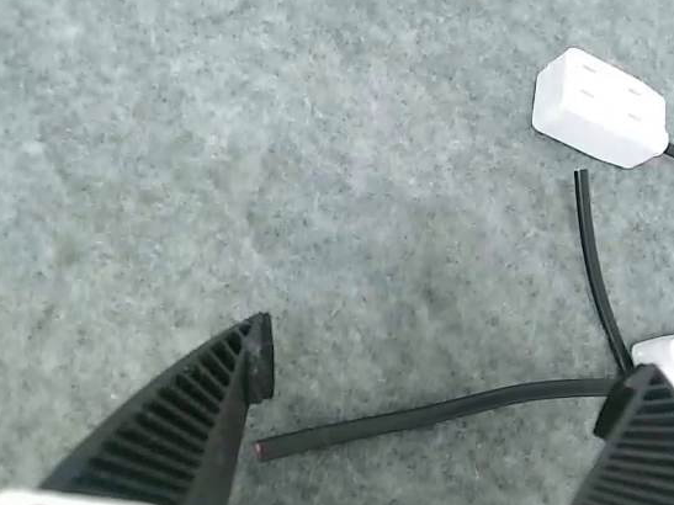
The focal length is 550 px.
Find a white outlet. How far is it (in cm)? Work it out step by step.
Position in the image: (599, 107)
Edge pixels: (537, 79), (666, 143)
Size in pixels = sqrt((666 - 537)^2 + (143 - 79)^2) = 144 px
Actual size: about 5.4 cm
Distance = focal length * actual size / size in pixels = 550 * 5.4 / 144 = 20.6 cm
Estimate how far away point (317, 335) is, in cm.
16.1
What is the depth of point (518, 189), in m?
0.202
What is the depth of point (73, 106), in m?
0.162
